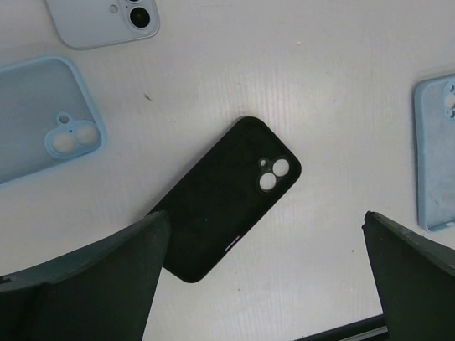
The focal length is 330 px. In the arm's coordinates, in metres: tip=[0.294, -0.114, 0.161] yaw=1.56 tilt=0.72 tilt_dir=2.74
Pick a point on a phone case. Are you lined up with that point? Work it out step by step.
Phone case: at (448, 102)
Where the gripper would land if lowered straight down: (215, 164)
Gap right in the picture ~ 0.247 m
Gap up in the picture ~ 0.052 m
Picture right, in the arm's axes = (cos(yaw), sin(yaw)) = (cos(1.56), sin(1.56)) = (0.011, 1.000)
Picture up, in the arm's axes = (-sin(yaw), cos(yaw)) = (-1.000, 0.011)
Move = gap right * picture right + gap up * picture up = 0.247 * (0.011, 1.000) + 0.052 * (-1.000, 0.011) = (-0.049, 0.248) m
Target = tip + move = (0.294, -0.114) + (-0.049, 0.248) = (0.245, 0.134) m
Length of the move = sqrt((-0.049)**2 + 0.248**2) = 0.253 m
Lined up (within 0.02 m)? 0.253 >= 0.02, so no
